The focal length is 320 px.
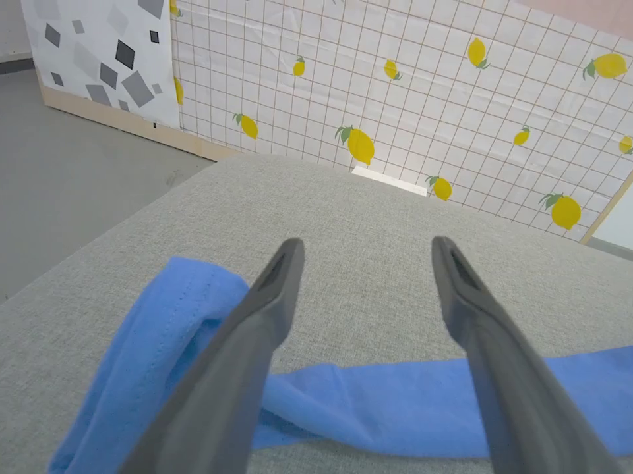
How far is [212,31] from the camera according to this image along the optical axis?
2.817ft

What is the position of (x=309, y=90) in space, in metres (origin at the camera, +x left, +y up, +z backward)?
(0.018, 0.396, -0.862)

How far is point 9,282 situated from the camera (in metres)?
0.681

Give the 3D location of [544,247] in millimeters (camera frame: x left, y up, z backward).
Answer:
(-262, -13, -343)

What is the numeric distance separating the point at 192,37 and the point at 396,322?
97.4 cm

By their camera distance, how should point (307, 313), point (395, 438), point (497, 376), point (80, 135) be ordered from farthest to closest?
point (80, 135) > point (307, 313) > point (395, 438) > point (497, 376)

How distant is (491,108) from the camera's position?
0.730 m

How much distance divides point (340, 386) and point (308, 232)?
5.92 inches

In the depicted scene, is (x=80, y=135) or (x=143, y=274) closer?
(x=143, y=274)

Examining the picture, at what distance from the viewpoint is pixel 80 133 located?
3.723 ft

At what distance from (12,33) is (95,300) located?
5.869 ft

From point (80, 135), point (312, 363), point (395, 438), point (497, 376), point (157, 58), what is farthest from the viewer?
point (80, 135)

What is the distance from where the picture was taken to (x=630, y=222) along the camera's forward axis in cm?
91.8

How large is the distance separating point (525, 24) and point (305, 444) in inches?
33.57

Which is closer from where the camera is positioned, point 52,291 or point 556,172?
point 52,291

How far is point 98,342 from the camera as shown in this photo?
0.203 m

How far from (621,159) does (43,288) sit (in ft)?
3.451

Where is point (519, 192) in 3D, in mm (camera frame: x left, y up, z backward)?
(-551, 122, -817)

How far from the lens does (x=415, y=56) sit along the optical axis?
2.384ft

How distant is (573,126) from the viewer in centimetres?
68.7

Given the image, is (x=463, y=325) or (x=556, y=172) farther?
(x=556, y=172)

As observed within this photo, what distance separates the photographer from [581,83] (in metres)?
0.637

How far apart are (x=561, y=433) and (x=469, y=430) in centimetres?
14.4
